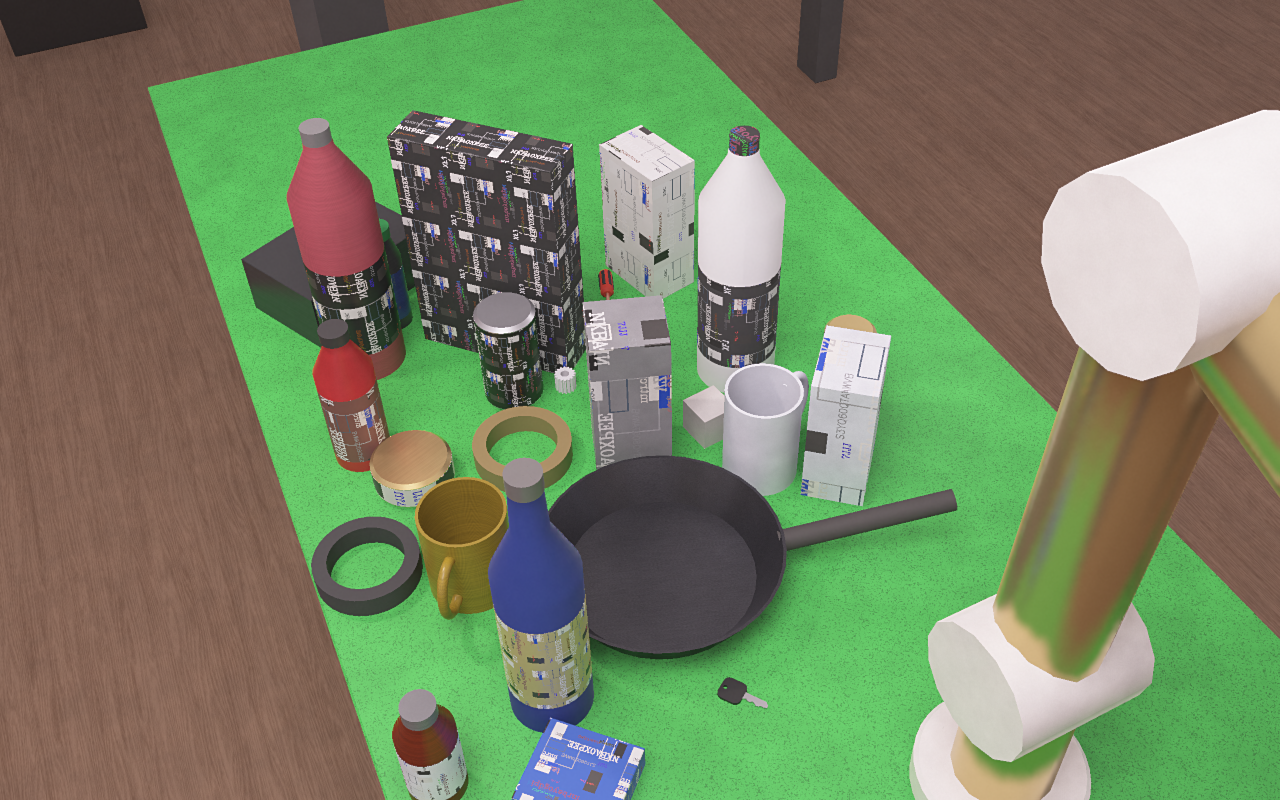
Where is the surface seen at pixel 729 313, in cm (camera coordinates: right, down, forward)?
(9.4, -9.1, 134.3)

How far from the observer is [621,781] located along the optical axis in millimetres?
1060

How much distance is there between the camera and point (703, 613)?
1208 mm

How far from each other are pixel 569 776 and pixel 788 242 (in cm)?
79.7

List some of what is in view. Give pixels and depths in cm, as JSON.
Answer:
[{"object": "bottle", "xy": [348, 397], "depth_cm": 127.8}, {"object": "key", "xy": [738, 693], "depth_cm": 114.6}]

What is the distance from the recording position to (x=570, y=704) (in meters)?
1.10

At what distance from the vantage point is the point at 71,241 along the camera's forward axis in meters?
3.03

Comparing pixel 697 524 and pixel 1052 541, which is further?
pixel 697 524

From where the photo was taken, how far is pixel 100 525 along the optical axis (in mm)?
2394

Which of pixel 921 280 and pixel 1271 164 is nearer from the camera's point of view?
pixel 1271 164

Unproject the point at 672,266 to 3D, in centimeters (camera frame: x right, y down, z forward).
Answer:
(3.9, -16.0, 152.2)

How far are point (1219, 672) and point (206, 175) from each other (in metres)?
1.39

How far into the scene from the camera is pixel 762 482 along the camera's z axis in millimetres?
1302

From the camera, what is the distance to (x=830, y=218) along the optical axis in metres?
1.65

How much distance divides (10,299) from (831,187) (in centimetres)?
205.2

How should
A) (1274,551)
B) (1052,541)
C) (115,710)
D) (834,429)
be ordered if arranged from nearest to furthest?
1. (1052,541)
2. (834,429)
3. (115,710)
4. (1274,551)

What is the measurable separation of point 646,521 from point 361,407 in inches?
12.28

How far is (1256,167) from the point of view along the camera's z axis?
617 mm
